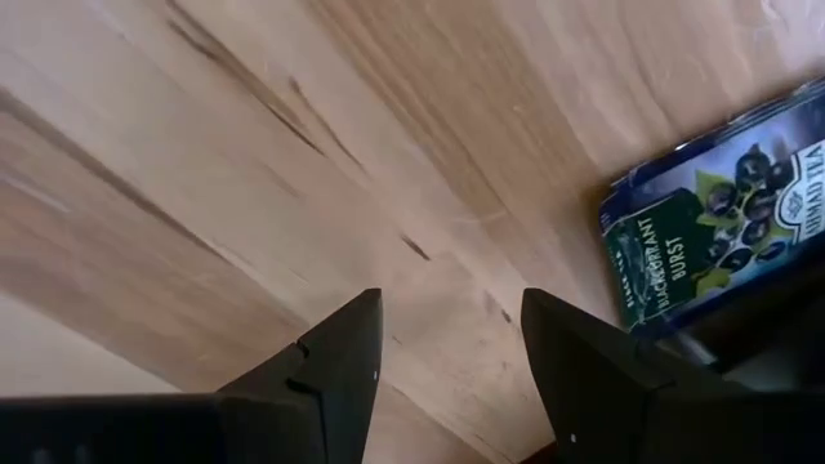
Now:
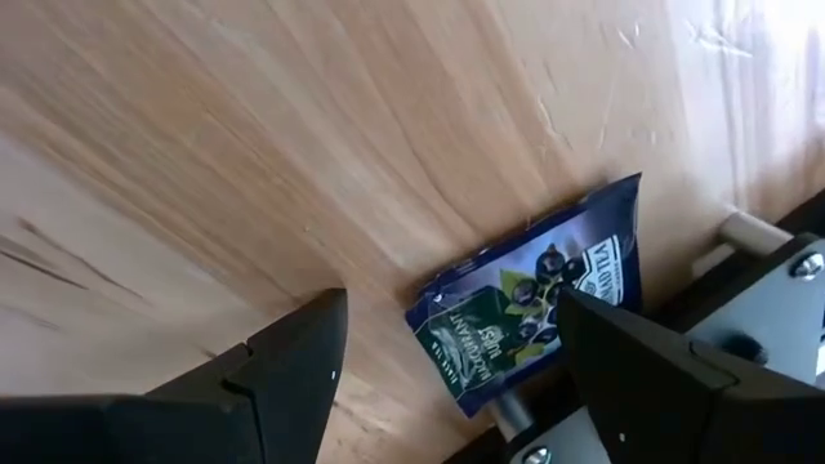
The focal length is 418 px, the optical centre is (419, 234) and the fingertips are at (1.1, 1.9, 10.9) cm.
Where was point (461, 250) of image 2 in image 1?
[655, 145]
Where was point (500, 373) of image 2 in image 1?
[678, 304]
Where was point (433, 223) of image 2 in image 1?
[631, 112]
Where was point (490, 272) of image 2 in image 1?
[685, 173]
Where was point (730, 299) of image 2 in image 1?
out of view
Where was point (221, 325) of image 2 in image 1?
[420, 205]
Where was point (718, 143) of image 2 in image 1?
out of view
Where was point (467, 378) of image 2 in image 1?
[644, 302]
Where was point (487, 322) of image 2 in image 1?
[677, 232]
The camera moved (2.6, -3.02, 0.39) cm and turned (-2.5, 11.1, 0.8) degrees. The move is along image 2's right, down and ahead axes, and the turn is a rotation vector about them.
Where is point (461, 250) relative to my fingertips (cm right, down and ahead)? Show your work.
Same point in image 1: (655, 145)
Lens distortion: small
Without the rotation = (655, 145) rotated by (2.5, -11.1, -0.8) degrees = (558, 131)
Shift in y = 131 − 250 = -119 px
Pixels from centre = 131 − 234 = -103 px
Depth = (focal length × move down − pixels from centre × move ahead) ÷ shift = (418 × (-3.02) − (-103) × 0.39) ÷ (-119) = (-1262.36 − (-40.17)) ÷ (-119) = -1222.19 ÷ (-119) = 10.3 cm
Right of the camera = (x − centre x) × depth ÷ focal length = (461 − 419) × 10.3 ÷ 418 = 1.0 cm
Down from the camera = (y − centre y) × depth ÷ focal length = (250 − 234) × 10.3 ÷ 418 = 0.4 cm
From the fingertips = (right, down, depth) − fingertips = (1.0, 0.4, 10.3) − (1.1, 1.9, 10.9) = (-0.1, -1.5, -0.6) cm
Would closing now pinch that exact spot? maybe
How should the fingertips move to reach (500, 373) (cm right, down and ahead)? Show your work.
Same point in image 1: (678, 304)
Lens distortion: small
Without the rotation = (678, 304) rotated by (2.5, -11.1, -0.8) degrees = (576, 277)
Shift in y = 277 − 373 = -96 px
Pixels from centre = 277 − 234 = 43 px
Depth = (focal length × move down − pixels from centre × move ahead) ÷ shift = (418 × (-3.02) − 43 × 0.39) ÷ (-96) = (-1262.36 − 16.77) ÷ (-96) = -1279.13 ÷ (-96) = 13.3 cm
Right of the camera = (x − centre x) × depth ÷ focal length = (500 − 419) × 13.3 ÷ 418 = 2.6 cm
Down from the camera = (y − centre y) × depth ÷ focal length = (373 − 234) × 13.3 ÷ 418 = 4.4 cm
From the fingertips = (right, down, depth) − fingertips = (2.6, 4.4, 13.3) − (1.1, 1.9, 10.9) = (1.5, 2.5, 2.4) cm
Would closing now pinch that exact spot? no
